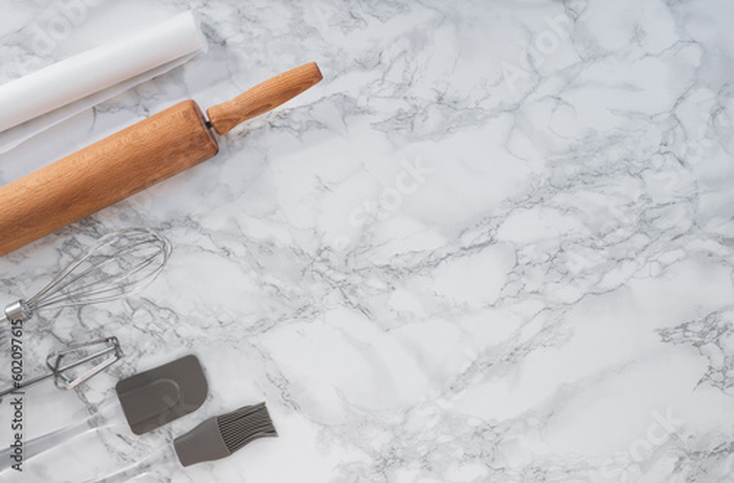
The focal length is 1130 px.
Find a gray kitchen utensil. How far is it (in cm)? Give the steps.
Pixel: (204, 442)
Edge pixels: (87, 482), (269, 417)
Size in the image = √((269 - 87)² + (482 - 417)²) = 193 px
Real size ≈ 17.3 cm
Depth = focal length · real size / size in the image = 1130 · 17.3 / 193 = 101.3 cm
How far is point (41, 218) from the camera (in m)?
0.957
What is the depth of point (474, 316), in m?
1.035
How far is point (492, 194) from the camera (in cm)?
103.0
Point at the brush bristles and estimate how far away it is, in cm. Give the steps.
Pixel: (245, 426)
Edge pixels: (222, 433), (272, 420)
Size in the image = √((272 - 222)² + (433 - 420)²) = 52 px
Real size ≈ 4.7 cm
Depth = focal length · real size / size in the image = 1130 · 4.7 / 52 = 102.1 cm
